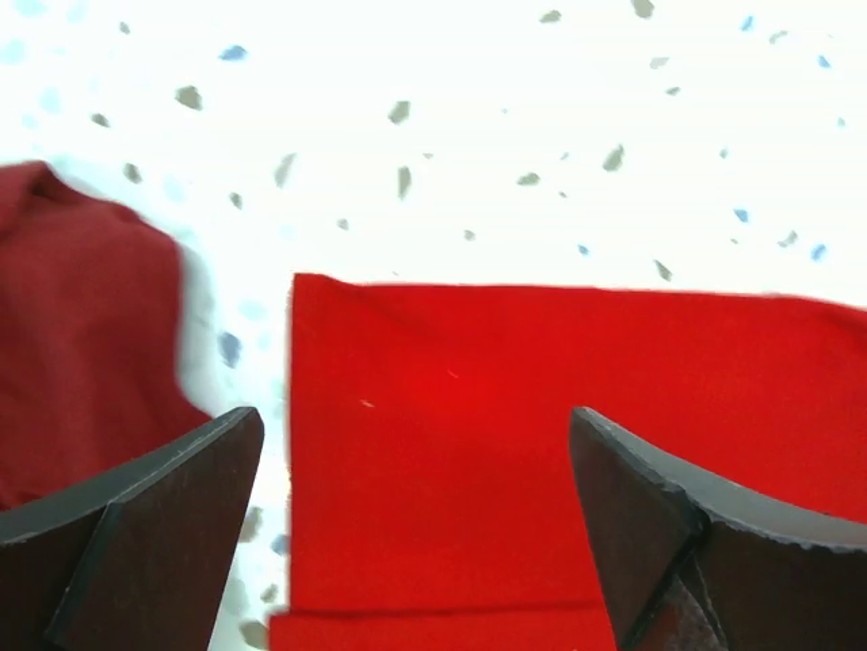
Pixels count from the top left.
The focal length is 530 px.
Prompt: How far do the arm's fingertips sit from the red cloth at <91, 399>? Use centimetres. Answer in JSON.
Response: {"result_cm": 17.8}

